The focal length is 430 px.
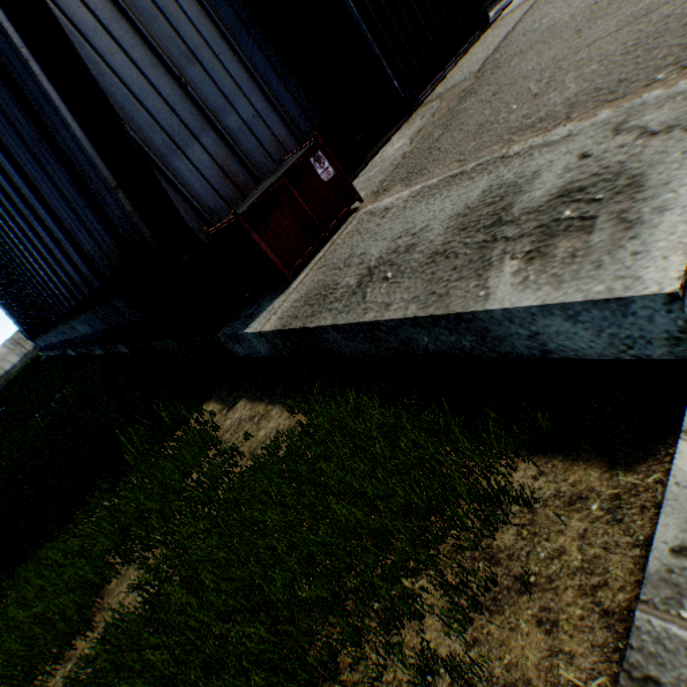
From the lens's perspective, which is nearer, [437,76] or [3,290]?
[437,76]

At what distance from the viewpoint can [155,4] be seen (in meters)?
6.73

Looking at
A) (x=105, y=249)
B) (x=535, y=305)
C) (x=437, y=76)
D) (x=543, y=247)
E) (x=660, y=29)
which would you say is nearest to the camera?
(x=535, y=305)

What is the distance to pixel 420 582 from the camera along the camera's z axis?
2597mm

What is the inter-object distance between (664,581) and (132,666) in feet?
12.2

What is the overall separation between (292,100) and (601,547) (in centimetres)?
852

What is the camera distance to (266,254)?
6022mm

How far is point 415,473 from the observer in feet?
9.43

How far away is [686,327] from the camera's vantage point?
7.36 feet

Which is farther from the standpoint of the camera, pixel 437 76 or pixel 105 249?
pixel 437 76

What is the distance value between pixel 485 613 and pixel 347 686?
83 centimetres

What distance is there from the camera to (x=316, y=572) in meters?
3.00

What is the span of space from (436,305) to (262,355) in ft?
11.6

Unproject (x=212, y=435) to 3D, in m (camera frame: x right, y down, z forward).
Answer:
(-1.73, 1.21, 5.66)

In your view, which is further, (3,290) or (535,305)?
(3,290)

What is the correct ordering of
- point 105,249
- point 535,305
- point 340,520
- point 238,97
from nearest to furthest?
point 535,305 → point 340,520 → point 238,97 → point 105,249

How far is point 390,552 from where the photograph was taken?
110 inches

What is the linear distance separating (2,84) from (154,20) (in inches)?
102

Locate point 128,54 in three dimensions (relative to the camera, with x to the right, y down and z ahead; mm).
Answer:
(-3172, -4262, 6469)

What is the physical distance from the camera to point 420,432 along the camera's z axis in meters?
3.33

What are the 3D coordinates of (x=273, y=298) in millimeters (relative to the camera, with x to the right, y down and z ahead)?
(-1018, -640, 6275)

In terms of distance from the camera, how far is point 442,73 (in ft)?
34.5

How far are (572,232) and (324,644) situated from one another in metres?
3.11
